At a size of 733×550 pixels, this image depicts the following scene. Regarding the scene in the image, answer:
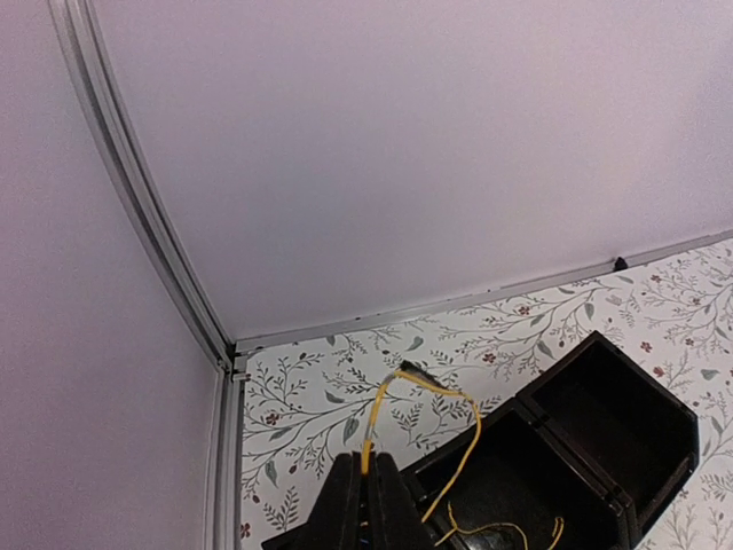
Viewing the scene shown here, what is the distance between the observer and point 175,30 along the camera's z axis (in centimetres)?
28.3

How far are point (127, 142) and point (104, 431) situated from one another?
0.883 ft

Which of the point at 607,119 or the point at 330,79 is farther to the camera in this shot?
the point at 607,119

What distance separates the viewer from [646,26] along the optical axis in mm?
317

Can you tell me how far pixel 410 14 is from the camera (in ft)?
1.010

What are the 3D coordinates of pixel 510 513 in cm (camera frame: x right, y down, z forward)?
(13.4, 22.2, 29.1)

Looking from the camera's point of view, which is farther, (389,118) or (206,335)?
(206,335)

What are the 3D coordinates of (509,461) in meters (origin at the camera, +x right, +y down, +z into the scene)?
(0.141, 0.185, 0.329)

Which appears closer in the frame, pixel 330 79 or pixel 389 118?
pixel 330 79

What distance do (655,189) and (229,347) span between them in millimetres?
674

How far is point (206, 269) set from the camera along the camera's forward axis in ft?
1.485

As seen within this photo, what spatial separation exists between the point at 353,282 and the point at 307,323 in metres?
0.093

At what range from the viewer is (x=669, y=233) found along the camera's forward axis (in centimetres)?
52.9

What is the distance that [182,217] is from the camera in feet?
1.322

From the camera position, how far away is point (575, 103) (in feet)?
1.239

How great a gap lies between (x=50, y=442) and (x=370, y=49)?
1.355 ft

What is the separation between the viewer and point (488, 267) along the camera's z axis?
51.4 centimetres

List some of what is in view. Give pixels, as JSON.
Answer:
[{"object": "black three-compartment bin", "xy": [546, 408]}, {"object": "yellow cable", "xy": [427, 386]}]
